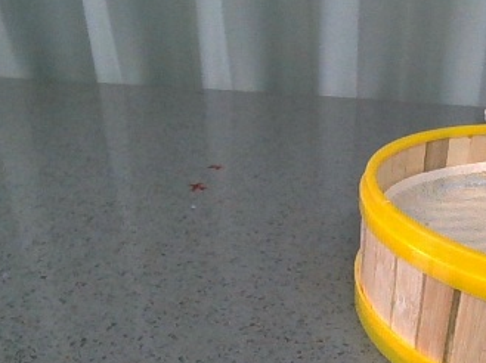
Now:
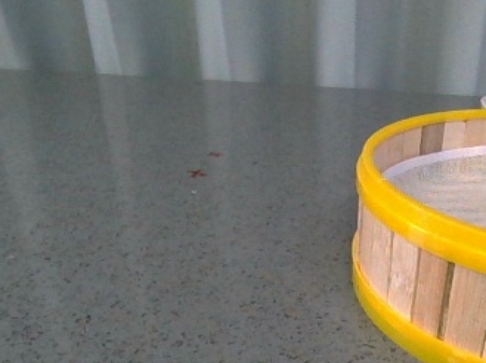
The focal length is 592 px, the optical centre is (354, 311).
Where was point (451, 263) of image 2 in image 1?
[457, 290]
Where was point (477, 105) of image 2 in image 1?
[482, 118]
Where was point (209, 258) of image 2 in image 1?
[208, 277]
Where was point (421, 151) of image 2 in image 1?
[425, 167]
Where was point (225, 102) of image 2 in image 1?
[226, 112]
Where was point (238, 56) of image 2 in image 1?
[240, 66]
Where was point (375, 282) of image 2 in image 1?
[379, 306]
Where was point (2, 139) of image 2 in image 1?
[0, 150]
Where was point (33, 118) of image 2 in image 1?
[32, 129]
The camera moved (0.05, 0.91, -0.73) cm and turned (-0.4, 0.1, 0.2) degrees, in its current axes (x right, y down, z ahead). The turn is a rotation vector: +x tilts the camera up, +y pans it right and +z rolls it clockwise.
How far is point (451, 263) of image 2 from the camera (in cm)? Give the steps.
In image 1: (457, 290)
Lens distortion: small
With the camera's turn undone = (457, 290) rotated by (0.4, -0.1, -0.2) degrees = (456, 286)
Shift in y = 286 - 263 = 23 px
Pixels from centre = 286 - 311 = -25 px
Depth = (focal length * move down - pixels from centre * move ahead) / shift = (592 * 0.91 - (-25) * (-0.73)) / 23 = (538.72 - 18.25) / 23 = 520.47 / 23 = 22.6 cm
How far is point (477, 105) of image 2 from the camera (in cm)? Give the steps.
In image 1: (482, 118)
Lens distortion: small
With the camera's turn undone = (482, 118) rotated by (0.4, -0.1, -0.2) degrees = (481, 113)
Shift in y = 113 - 105 = 8 px, too small to triangulate
Depth: about 69.8 cm
